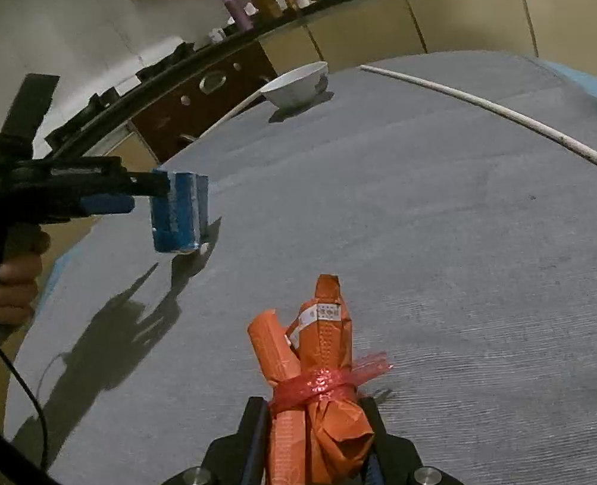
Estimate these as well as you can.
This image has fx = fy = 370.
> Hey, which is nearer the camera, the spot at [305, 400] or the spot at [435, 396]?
In the depth comparison of the spot at [305, 400] and the spot at [435, 396], the closer one is the spot at [305, 400].
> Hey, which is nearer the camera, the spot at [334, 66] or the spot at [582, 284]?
In the depth comparison of the spot at [334, 66] and the spot at [582, 284], the closer one is the spot at [582, 284].
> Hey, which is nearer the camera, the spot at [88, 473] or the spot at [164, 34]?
In the depth comparison of the spot at [88, 473] and the spot at [164, 34], the closer one is the spot at [88, 473].
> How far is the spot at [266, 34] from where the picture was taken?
The spot at [266, 34] has a depth from the camera of 44 inches.
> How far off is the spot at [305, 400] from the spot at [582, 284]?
Between the spot at [582, 284] and the spot at [305, 400], the distance is 6 inches.
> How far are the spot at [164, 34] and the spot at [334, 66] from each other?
The spot at [164, 34] and the spot at [334, 66] sit about 30 inches from each other.
